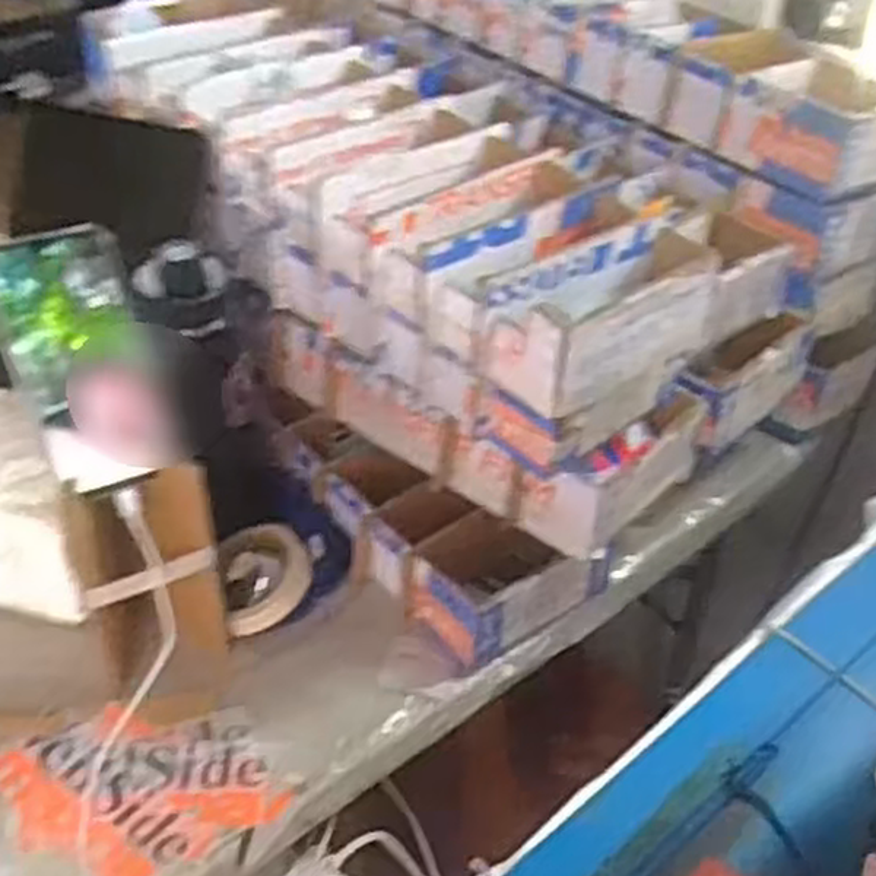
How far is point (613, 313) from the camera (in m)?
0.713
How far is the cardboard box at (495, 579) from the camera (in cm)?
88.0
